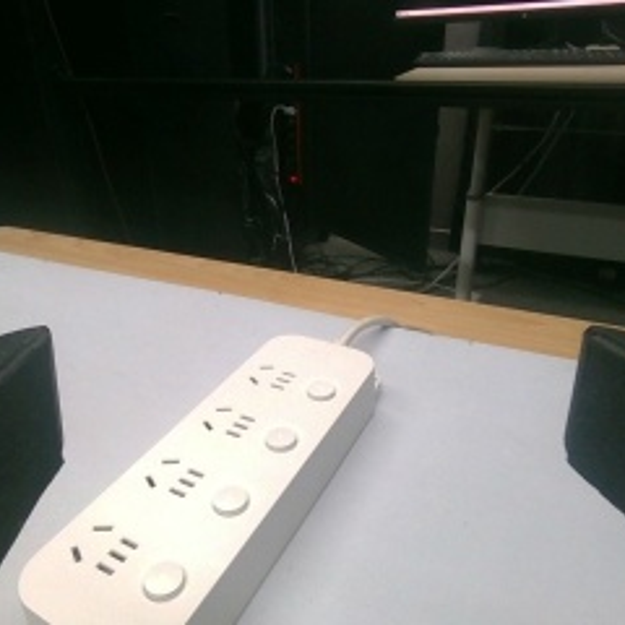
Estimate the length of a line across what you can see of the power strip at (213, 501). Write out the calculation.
Real size ~ 7.3 cm
Edge pixels: (159, 442), (272, 565)
Size in pixels = sqrt((272 - 159)**2 + (565 - 442)**2) = 167 px
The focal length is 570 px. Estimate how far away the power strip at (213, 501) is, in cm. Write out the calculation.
Distance = focal length * real size / size in pixels = 570 * 7.3 / 167 = 24.9 cm
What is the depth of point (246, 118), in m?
1.79
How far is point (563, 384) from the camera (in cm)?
34.0
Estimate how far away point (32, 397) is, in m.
0.08
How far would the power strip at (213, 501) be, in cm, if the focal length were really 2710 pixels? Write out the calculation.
Distance = focal length * real size / size in pixels = 2710 * 7.3 / 167 = 118.5 cm
